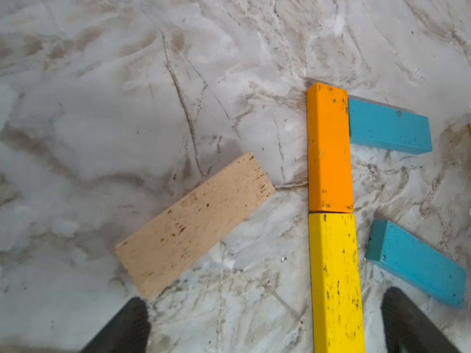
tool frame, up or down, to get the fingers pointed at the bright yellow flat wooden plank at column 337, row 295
down
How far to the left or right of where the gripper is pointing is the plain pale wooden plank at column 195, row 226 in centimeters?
left 3.2 cm
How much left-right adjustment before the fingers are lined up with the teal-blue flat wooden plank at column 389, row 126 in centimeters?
right 10.8 cm
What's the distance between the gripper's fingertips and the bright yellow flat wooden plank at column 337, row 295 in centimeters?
10.6 cm
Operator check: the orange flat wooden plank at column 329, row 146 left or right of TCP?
right
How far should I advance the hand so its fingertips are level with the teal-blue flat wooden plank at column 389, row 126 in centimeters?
15.2 cm
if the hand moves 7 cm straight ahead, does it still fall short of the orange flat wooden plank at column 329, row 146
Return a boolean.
true
